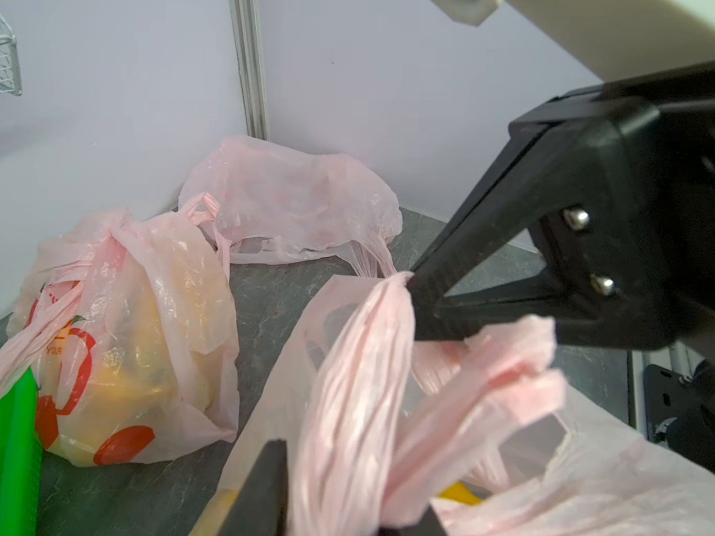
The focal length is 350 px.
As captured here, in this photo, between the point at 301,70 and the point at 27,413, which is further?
the point at 301,70

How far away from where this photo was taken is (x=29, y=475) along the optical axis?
24.0 centimetres

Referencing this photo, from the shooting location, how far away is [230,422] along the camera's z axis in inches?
12.78

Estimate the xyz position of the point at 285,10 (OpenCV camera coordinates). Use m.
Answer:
(-0.134, -0.443, 0.628)

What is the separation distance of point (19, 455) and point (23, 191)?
0.356m

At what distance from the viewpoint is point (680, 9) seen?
79 mm

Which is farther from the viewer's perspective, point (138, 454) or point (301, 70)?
point (301, 70)

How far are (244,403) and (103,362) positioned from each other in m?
0.147

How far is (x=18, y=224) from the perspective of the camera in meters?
0.433

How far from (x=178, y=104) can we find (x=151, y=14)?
5.13 inches

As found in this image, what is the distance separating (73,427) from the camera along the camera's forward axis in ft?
0.898

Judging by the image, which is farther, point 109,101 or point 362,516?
point 109,101

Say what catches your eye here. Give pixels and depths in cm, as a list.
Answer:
- bunched handle (354, 384): 7.8 cm

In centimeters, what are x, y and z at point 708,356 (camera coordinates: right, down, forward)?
(8.7, 2.0, 9.9)

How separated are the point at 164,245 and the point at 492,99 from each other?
514mm

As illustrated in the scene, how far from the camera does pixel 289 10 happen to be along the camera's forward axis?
0.624 meters

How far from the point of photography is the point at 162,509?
30.4cm

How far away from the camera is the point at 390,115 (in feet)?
2.125
